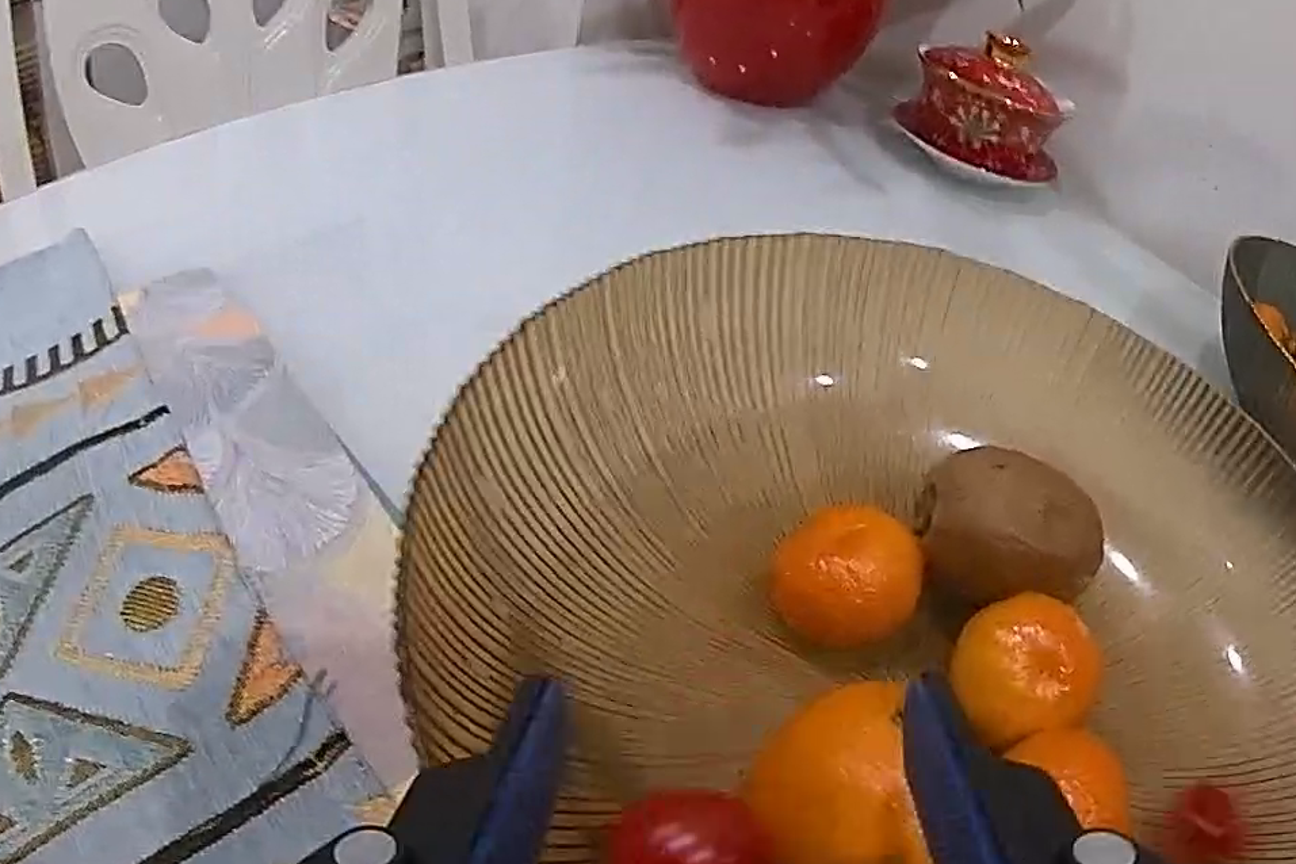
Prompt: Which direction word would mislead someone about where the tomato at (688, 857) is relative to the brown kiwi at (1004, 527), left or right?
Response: right

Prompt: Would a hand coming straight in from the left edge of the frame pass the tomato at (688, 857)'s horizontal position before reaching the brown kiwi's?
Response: yes

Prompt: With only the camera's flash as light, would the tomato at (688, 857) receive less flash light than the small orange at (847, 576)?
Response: no

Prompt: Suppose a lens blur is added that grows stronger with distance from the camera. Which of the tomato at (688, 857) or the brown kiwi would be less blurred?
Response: the tomato

